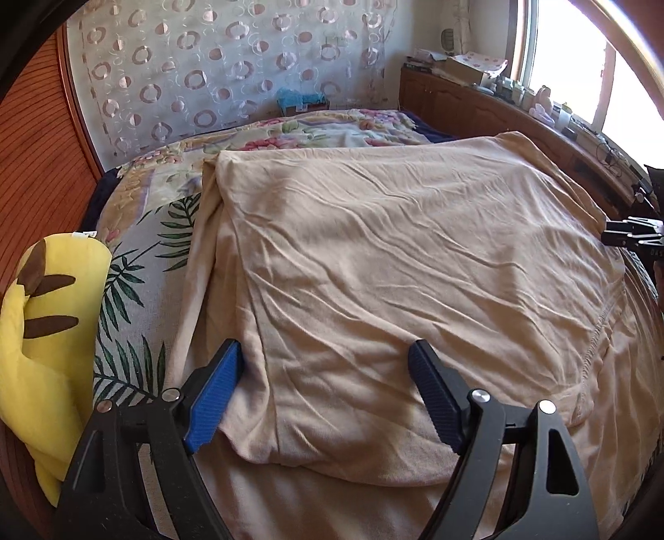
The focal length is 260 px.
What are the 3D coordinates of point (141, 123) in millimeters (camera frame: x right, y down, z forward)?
(-1259, -1065, 1176)

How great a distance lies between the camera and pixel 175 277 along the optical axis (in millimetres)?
152

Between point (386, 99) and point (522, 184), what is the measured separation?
6.583 ft

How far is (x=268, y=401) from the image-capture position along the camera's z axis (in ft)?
0.320

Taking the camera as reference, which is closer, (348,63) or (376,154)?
(376,154)

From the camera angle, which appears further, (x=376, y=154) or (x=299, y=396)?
(x=376, y=154)

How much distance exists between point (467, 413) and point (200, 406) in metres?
0.084

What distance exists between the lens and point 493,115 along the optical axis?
40.93 inches

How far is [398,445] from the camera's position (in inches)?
3.52

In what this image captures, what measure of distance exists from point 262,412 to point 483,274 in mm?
153

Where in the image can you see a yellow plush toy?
(46,332)

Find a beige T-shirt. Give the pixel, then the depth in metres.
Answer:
[394, 258], 0.152 metres

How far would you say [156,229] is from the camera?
0.182 metres

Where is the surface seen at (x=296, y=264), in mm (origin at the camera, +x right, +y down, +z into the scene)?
(-15, -7, 131)

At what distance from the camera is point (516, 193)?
0.205 meters

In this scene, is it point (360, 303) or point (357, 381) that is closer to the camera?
point (357, 381)

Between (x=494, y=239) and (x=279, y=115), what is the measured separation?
1865 mm

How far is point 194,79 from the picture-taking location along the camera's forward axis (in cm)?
113.2

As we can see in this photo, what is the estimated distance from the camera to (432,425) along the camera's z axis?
94mm
